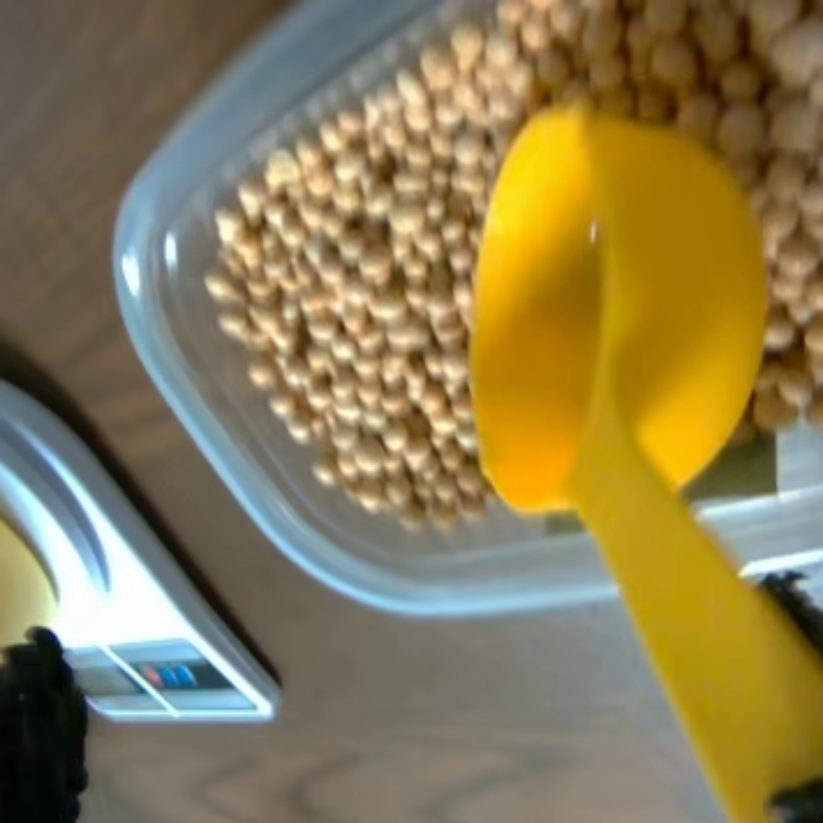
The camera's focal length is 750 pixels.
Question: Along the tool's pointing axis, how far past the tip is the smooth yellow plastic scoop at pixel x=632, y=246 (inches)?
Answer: 1.3 in

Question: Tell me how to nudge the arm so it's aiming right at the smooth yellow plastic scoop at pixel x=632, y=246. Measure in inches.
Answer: right by 1.4 in and up by 1.9 in

